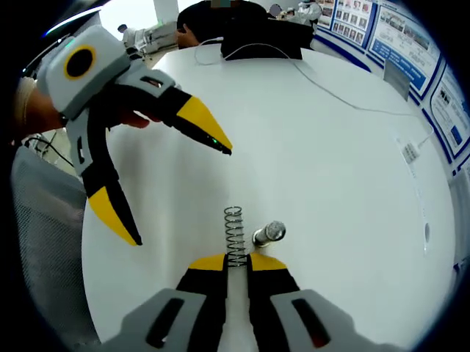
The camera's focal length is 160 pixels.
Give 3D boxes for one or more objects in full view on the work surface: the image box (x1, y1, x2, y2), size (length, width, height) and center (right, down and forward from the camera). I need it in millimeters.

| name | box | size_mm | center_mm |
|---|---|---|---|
| silver metal bolt | [252, 221, 286, 247] | [14, 13, 58] | [21, 43, 103] |

